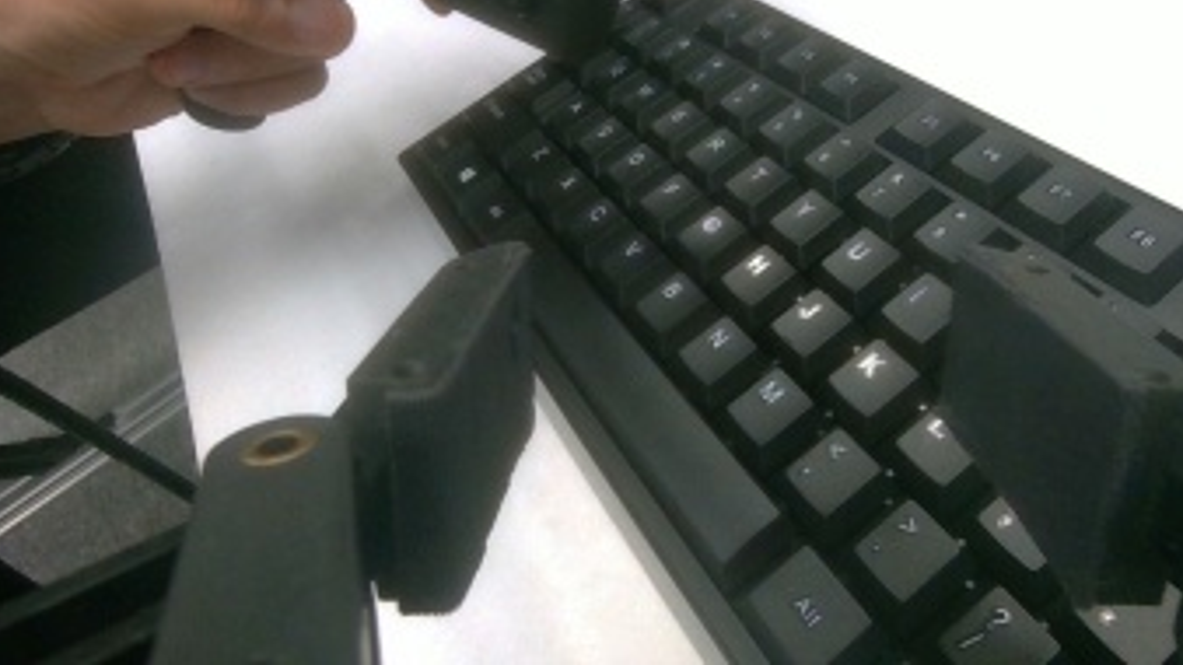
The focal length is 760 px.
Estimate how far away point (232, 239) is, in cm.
28.4
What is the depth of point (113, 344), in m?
1.292
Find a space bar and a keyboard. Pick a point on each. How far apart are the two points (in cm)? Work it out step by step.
Space bar: at (726, 516), depth ~ 14.4 cm
Keyboard: at (750, 190), depth ~ 19.5 cm
Gap in the image plane ~ 6.6 cm
Depth gap = 19.5 - 14.4 = 5.1 cm
Total distance = sqrt(gap in the image plane**2 + depth gap**2) = sqrt(6.6**2 + 5.1**2) = 8.3 cm
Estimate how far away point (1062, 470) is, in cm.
7.6
